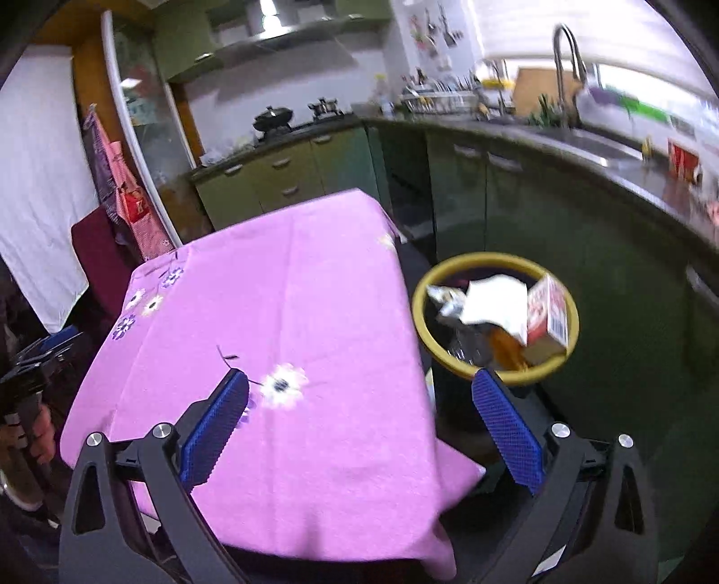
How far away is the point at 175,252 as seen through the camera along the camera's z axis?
22.08 inches

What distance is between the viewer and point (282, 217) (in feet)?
1.774

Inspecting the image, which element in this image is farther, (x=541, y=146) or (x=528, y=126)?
(x=528, y=126)

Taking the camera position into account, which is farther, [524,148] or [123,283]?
[123,283]

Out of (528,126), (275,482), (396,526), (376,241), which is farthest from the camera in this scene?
(528,126)

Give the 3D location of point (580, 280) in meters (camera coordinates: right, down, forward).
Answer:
(0.529, -0.037, 0.503)

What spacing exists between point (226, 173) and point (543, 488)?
2.046 m

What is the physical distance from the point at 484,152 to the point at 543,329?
0.665 meters

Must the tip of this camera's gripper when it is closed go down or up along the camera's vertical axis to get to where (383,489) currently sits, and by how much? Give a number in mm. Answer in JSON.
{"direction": "down", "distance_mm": 102}

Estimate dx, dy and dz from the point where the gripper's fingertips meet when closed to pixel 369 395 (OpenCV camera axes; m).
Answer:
(0.009, 0.049, 0.099)

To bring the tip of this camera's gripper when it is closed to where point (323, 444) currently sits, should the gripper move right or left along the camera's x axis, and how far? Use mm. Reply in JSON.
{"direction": "left", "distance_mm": 29}

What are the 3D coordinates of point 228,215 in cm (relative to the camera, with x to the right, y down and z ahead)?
(-93.9, -58.9, 181.2)

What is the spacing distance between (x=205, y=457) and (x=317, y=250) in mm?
387

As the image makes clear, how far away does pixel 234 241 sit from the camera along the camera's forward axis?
0.534m

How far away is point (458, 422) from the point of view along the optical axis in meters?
0.450

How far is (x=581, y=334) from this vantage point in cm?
53.8

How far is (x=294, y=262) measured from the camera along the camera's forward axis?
42.1 cm

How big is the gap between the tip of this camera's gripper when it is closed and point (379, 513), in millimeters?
118

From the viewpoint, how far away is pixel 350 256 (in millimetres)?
398

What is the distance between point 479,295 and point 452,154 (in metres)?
0.760

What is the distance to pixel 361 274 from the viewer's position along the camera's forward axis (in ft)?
1.185

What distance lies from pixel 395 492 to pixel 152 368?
0.352 meters

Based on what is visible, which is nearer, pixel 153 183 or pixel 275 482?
pixel 275 482

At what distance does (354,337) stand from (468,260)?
240 millimetres

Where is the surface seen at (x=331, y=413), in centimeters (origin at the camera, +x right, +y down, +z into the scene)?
(-2.2, 10.0, 22.2)

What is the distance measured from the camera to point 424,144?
3.377 ft

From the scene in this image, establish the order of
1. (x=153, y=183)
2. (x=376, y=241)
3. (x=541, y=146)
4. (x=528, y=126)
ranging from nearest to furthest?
(x=376, y=241), (x=541, y=146), (x=528, y=126), (x=153, y=183)
